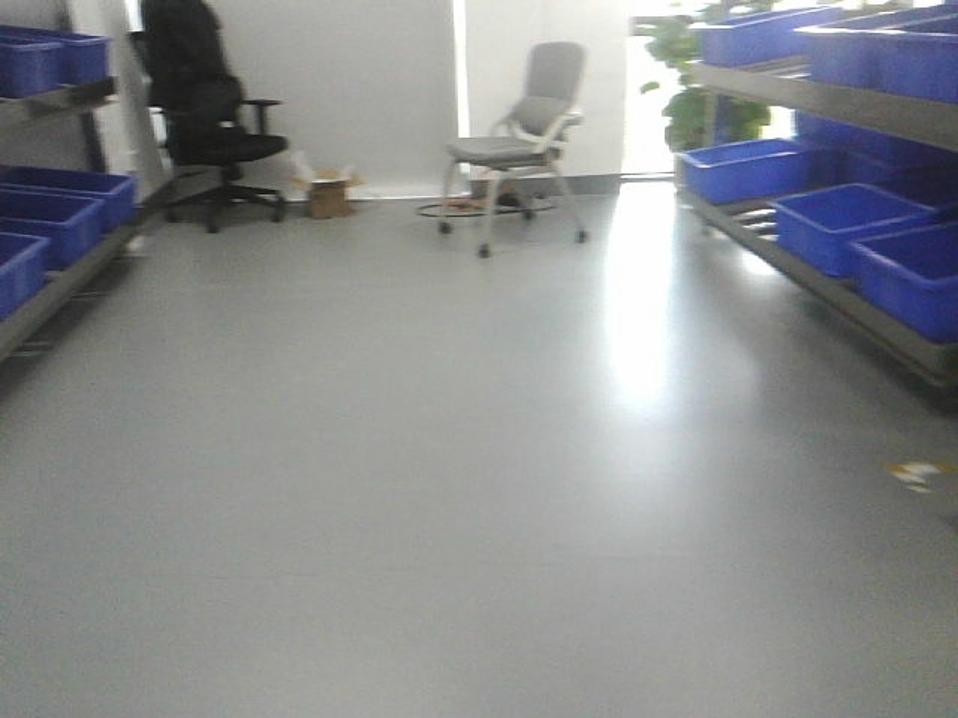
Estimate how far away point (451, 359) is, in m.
2.282
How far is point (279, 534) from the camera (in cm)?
154.2
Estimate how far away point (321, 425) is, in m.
1.942
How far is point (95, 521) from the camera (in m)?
1.589
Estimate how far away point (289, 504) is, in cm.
163.8
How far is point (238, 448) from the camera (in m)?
1.848
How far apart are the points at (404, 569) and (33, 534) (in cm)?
83.1
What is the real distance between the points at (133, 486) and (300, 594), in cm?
59.4
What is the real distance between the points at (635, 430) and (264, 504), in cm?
91.8
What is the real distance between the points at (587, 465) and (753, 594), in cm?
50.9
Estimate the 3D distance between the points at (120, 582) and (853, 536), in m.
1.451
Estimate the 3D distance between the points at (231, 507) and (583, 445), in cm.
84.6
